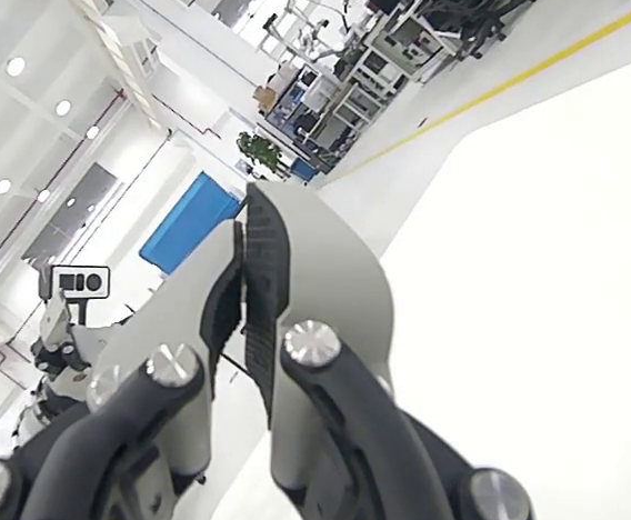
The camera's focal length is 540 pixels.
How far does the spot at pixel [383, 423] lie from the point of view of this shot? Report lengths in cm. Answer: Approx. 7.9 centimeters.
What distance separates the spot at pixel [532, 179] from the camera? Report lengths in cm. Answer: Approx. 48.9 centimeters.
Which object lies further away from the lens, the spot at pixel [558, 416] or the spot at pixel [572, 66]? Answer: The spot at pixel [572, 66].
